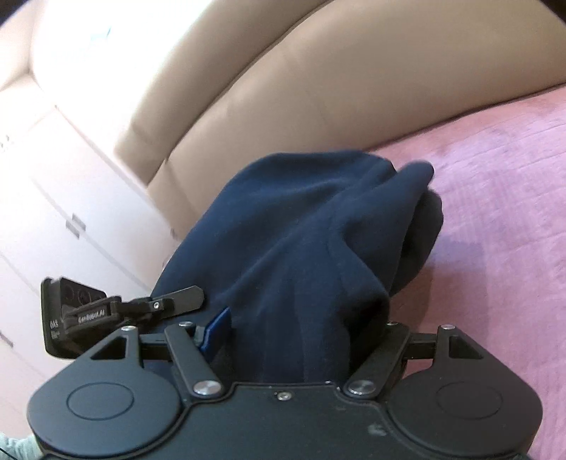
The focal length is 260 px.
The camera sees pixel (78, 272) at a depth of 48.4 in.
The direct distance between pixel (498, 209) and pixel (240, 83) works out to 24.8 in.
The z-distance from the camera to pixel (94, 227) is 52.8 in.
